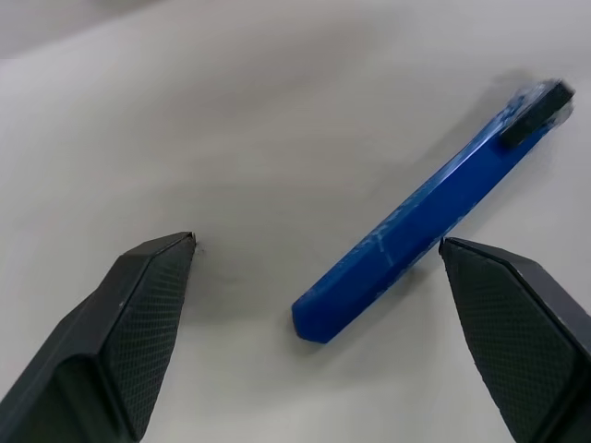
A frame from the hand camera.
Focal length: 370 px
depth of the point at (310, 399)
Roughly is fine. 10 cm
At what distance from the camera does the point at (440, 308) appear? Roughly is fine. 10 cm
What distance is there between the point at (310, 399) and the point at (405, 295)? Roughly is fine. 4 cm
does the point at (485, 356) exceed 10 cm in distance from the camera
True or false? False
